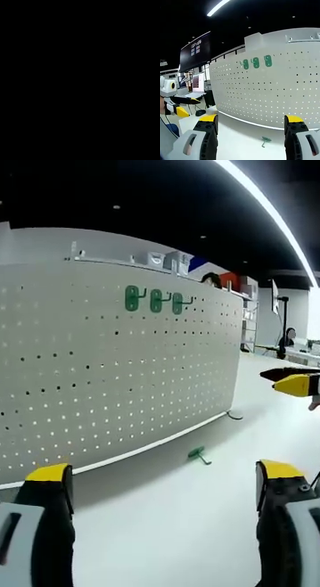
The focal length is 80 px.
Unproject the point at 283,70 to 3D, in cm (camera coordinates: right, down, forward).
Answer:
(15.2, -3.5, 23.2)

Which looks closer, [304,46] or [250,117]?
[304,46]

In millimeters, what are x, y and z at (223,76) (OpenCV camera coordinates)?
(-97, -21, 440)

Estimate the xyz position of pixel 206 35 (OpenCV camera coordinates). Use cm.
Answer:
(-37.9, -47.0, 64.7)

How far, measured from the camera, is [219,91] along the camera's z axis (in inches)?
19.34

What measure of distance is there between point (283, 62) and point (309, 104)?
18.9 centimetres

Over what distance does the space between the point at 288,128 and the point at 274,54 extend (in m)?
0.246

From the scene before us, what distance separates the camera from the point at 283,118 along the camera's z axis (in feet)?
0.825

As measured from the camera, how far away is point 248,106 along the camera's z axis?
1.174 feet

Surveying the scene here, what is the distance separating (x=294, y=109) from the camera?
21.8 centimetres

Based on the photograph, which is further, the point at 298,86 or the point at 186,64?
the point at 186,64

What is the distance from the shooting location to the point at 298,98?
0.678 ft

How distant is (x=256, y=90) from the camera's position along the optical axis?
317 millimetres

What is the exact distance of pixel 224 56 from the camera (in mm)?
4583

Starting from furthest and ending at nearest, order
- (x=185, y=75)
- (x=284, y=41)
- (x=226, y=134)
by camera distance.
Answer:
(x=185, y=75)
(x=284, y=41)
(x=226, y=134)

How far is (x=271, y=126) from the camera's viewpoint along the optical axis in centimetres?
29.2

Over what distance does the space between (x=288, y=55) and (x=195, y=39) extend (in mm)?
966

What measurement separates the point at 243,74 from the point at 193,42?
798 mm

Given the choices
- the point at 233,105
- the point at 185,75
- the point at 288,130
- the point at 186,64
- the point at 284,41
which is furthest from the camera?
the point at 185,75

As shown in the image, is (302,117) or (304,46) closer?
(304,46)

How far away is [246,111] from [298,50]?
36.8 centimetres

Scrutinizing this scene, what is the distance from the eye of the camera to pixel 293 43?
0.191m

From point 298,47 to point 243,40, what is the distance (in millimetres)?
3495
